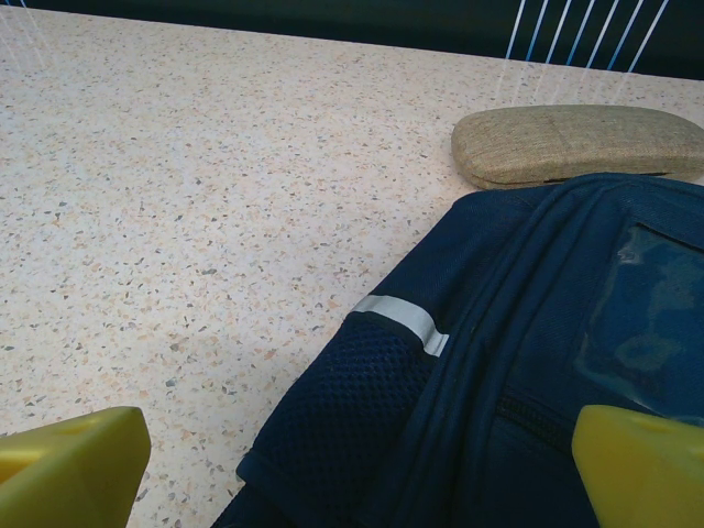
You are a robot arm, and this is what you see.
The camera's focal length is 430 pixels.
Query: how far ahead along the gripper direction is the backpack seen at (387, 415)
(Unit: cm)
Result: approximately 3.5 centimetres
Query: The backpack, left or right of the fingertips, and how much? (Unit: cm)
Result: right: 1.0 centimetres
